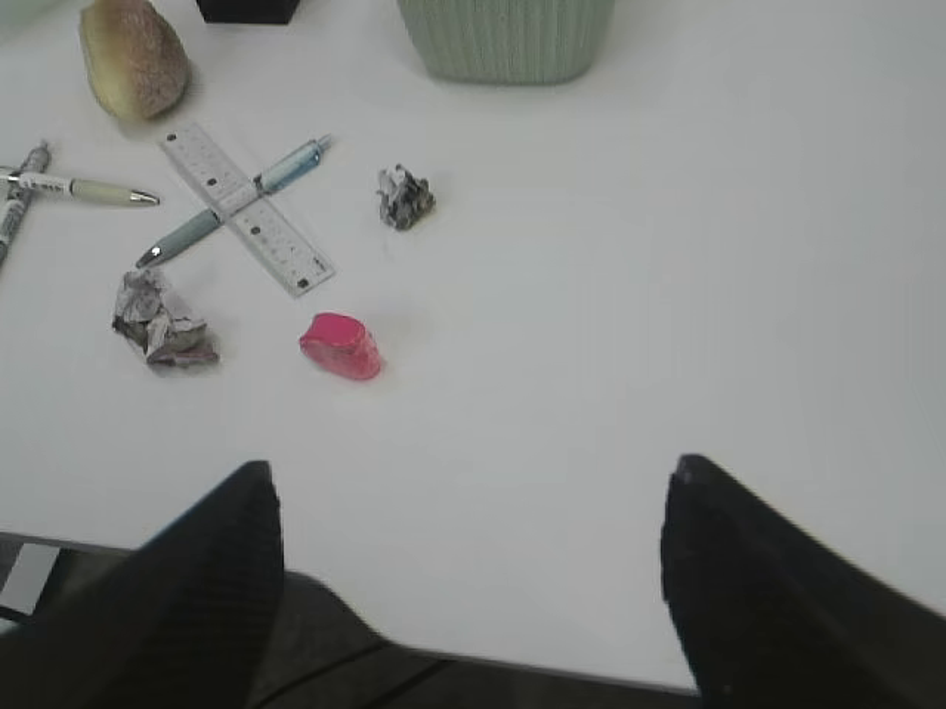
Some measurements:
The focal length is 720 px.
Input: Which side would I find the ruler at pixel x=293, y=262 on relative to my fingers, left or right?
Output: Looks like left.
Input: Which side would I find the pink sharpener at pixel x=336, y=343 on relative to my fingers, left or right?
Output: Looks like left.
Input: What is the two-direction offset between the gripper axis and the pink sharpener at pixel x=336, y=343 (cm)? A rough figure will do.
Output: It's 6 centimetres left and 8 centimetres down in the gripper's frame.
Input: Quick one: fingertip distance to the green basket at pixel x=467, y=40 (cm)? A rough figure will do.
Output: It's 41 centimetres.
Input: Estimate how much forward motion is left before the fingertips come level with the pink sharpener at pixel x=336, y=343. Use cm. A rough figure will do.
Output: Something like 22 centimetres.
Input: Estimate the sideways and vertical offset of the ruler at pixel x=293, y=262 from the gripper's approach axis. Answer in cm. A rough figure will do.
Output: To line the gripper up with the ruler at pixel x=293, y=262 in its own frame, it should move 10 centimetres left and 7 centimetres down.
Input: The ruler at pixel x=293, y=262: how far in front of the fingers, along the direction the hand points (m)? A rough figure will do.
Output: Roughly 0.31 metres.
